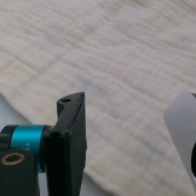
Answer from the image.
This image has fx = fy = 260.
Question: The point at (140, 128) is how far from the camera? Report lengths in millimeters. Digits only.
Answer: 150

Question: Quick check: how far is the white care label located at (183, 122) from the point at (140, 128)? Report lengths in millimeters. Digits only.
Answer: 57

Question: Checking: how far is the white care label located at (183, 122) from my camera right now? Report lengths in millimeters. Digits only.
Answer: 95

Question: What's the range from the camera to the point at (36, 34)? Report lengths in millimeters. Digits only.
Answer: 205

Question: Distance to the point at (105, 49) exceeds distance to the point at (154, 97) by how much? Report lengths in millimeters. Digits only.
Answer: 30

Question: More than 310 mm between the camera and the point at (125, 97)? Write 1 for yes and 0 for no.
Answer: 0

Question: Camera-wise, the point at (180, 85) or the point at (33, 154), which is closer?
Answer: point at (33, 154)

